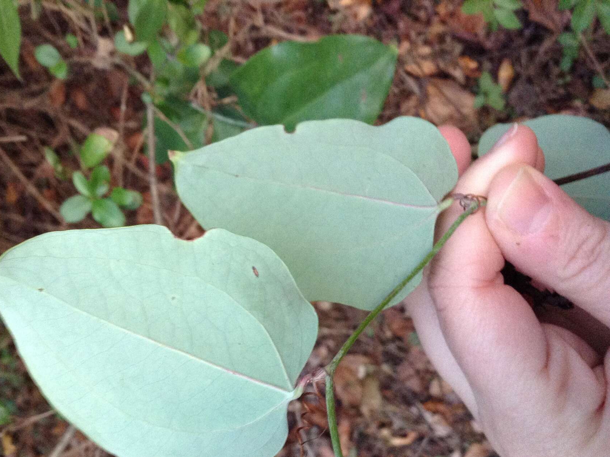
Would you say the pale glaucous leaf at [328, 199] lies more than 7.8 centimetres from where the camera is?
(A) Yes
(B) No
A
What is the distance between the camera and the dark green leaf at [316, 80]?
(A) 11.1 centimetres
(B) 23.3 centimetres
B
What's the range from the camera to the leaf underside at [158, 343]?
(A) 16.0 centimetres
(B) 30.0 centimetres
A
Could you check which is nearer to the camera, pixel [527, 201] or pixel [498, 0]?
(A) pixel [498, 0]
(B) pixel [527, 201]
B
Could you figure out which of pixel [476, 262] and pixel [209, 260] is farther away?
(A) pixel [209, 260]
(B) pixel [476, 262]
B
